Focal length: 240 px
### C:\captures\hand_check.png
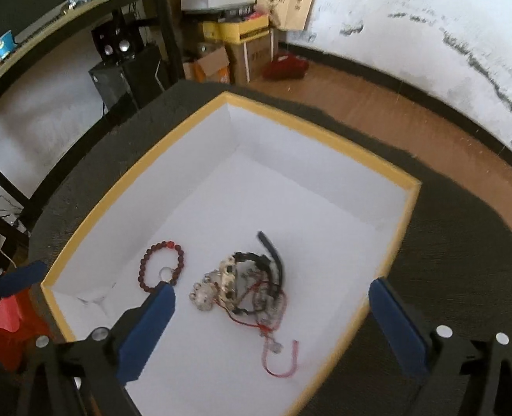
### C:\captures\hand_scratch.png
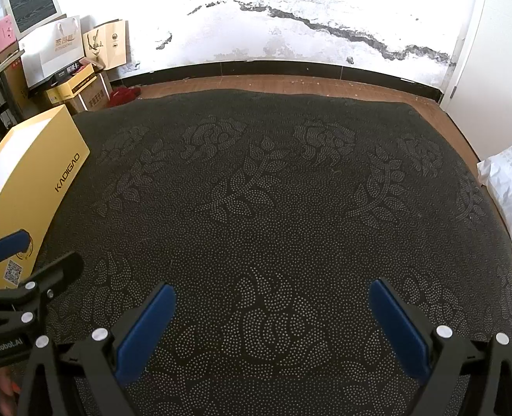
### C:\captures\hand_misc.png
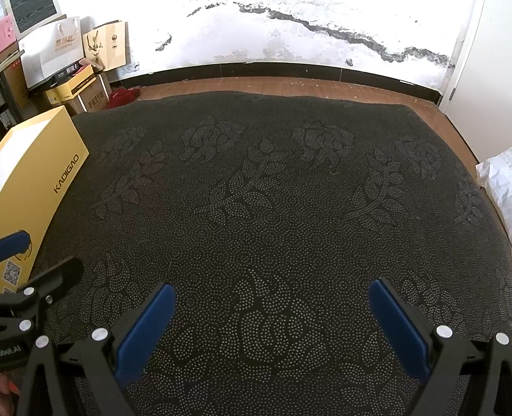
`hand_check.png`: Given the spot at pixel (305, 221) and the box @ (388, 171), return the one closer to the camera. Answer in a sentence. The spot at pixel (305, 221) and the box @ (388, 171) differ in depth, and the closer of them is the box @ (388, 171).
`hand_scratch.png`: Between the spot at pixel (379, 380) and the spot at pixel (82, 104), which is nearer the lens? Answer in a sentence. Of the spot at pixel (82, 104) and the spot at pixel (379, 380), the shallower in depth is the spot at pixel (379, 380).
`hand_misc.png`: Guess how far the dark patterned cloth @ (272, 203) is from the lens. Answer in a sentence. The distance from the camera to the dark patterned cloth @ (272, 203) is 26.1 centimetres.
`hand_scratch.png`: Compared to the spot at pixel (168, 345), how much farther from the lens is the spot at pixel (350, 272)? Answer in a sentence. The depth of the spot at pixel (350, 272) minus the depth of the spot at pixel (168, 345) comes out to 3.2 centimetres.
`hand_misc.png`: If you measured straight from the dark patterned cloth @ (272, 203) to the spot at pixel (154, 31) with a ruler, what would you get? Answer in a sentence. A straight line from the dark patterned cloth @ (272, 203) to the spot at pixel (154, 31) would be 160.4 centimetres long.
